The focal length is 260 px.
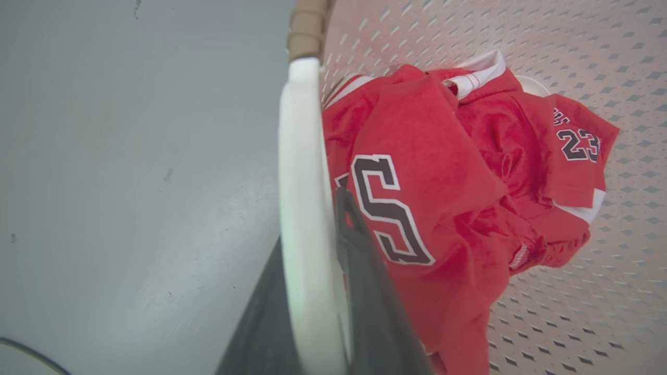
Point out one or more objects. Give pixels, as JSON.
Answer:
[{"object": "basket", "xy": [521, 41]}, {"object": "red jersey", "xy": [443, 172]}]

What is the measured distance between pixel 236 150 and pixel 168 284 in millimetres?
227

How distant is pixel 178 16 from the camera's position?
413 millimetres

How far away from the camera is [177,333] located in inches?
14.58

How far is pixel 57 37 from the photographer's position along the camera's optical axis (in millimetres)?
383

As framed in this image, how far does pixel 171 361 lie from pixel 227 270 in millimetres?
156

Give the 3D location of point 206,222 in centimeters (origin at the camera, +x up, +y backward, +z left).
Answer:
(-6.7, -39.1, 19.3)

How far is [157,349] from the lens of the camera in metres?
0.365

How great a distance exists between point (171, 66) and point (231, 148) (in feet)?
0.543

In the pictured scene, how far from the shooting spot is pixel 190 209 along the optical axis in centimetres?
39.0

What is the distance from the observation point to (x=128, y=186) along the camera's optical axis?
1.250 ft

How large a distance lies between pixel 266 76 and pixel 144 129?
0.682ft

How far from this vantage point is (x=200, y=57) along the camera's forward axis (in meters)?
0.412

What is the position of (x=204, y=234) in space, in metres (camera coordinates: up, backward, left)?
(-0.084, -0.389, 0.197)

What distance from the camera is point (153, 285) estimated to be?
0.373 metres
